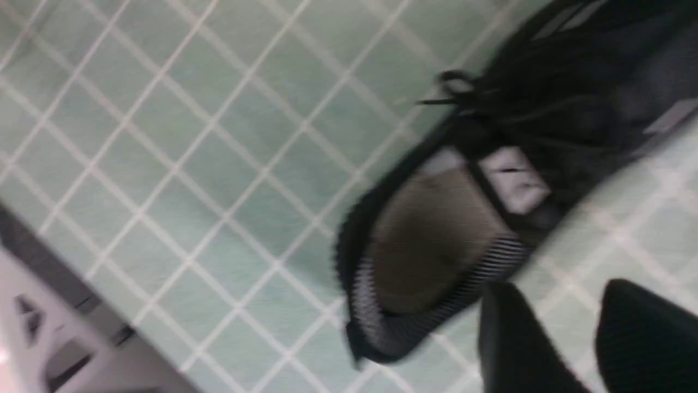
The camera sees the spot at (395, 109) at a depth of 30.5 cm.
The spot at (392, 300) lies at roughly 28.8 cm from the camera.
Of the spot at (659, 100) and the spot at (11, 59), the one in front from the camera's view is the spot at (659, 100).
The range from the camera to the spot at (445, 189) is 28.8 cm.
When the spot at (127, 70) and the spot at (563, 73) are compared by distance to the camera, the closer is the spot at (563, 73).
